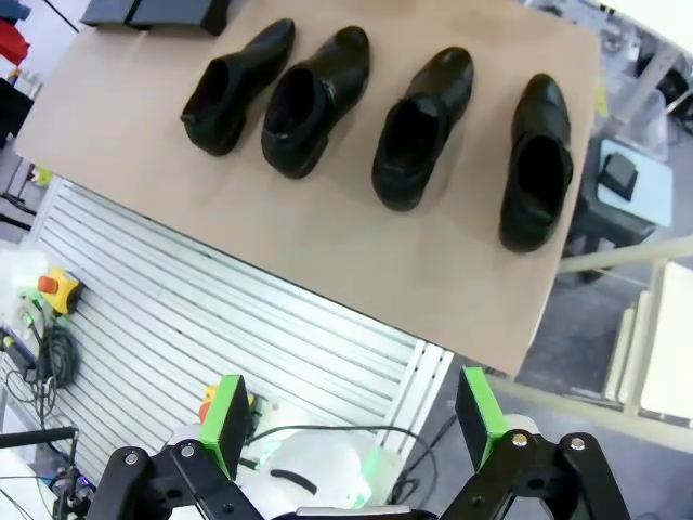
Point column 399, row 224 — depth? Reply in plain English.
20.1in.

Please tell me the depth of point column 353, row 407 as seen from the camera. Reply in plain English.
23.8in.

Give me the direct distance from point column 548, row 434 to point column 285, row 319. Reply in plain English.
~45.0in

